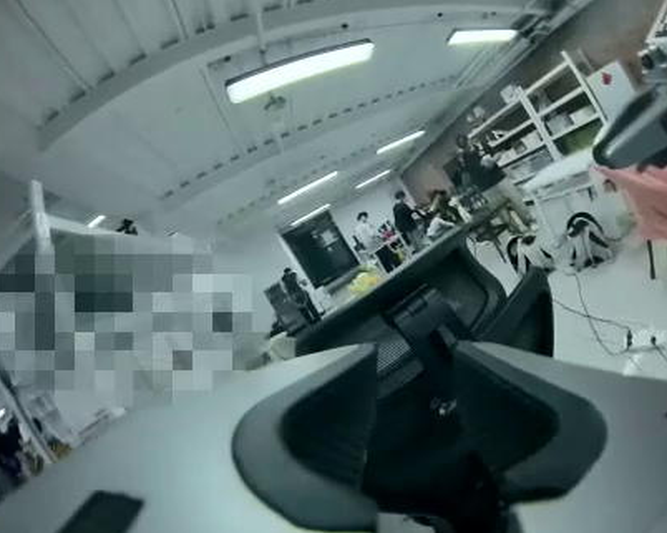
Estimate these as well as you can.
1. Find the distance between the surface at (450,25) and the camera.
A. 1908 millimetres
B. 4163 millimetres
A.
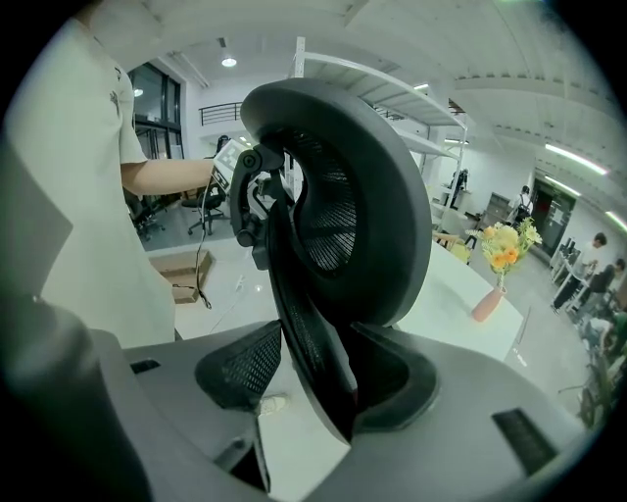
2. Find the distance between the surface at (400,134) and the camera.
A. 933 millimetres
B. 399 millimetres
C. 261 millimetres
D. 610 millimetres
A.
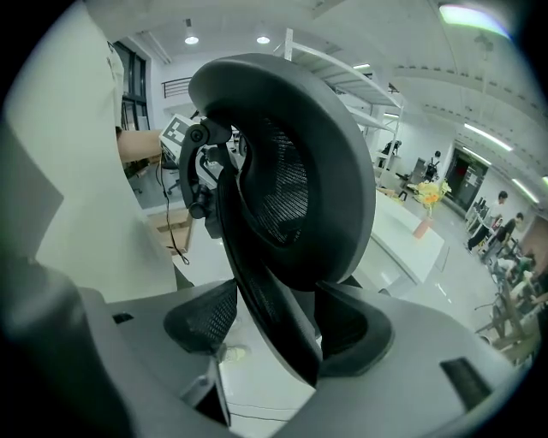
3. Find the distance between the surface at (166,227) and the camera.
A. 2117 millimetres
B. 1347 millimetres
B.
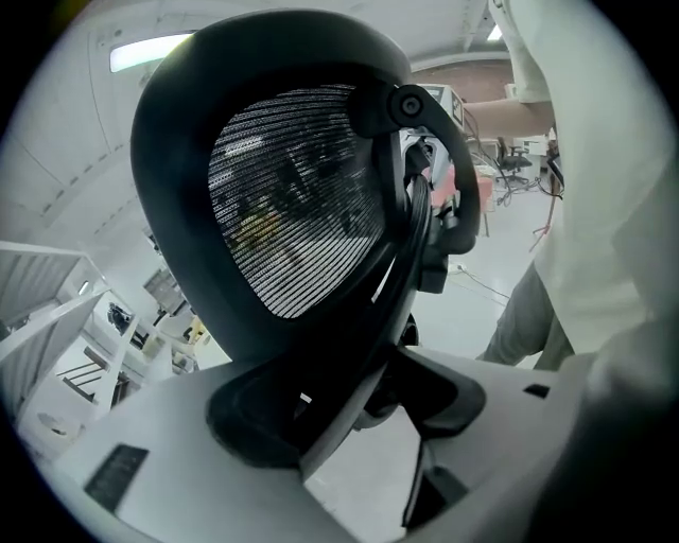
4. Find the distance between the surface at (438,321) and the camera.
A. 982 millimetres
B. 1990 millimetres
A.
